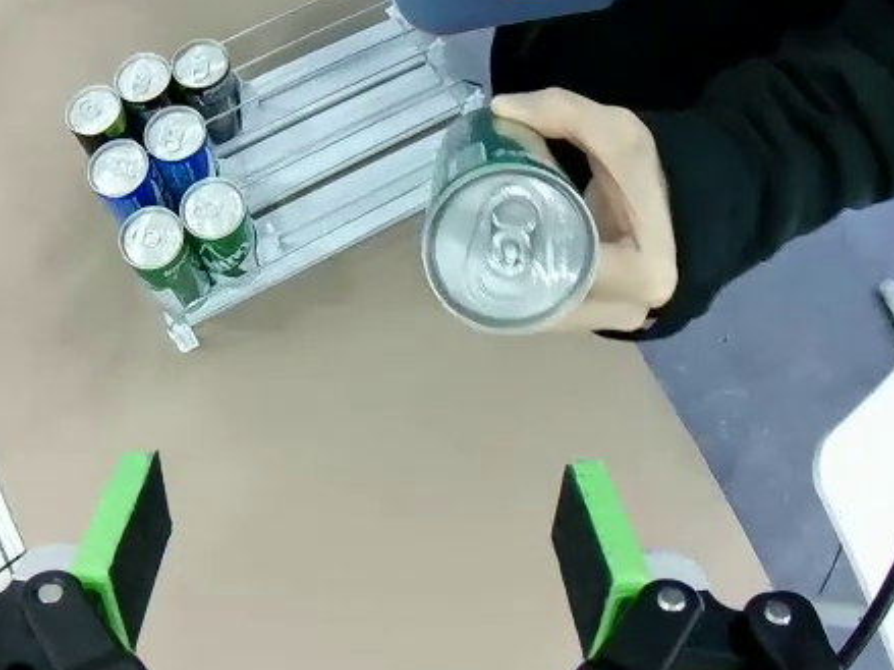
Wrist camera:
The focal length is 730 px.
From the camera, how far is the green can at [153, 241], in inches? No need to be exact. It's 22 inches away.
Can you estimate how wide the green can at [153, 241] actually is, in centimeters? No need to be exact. I'd say 5 centimeters.
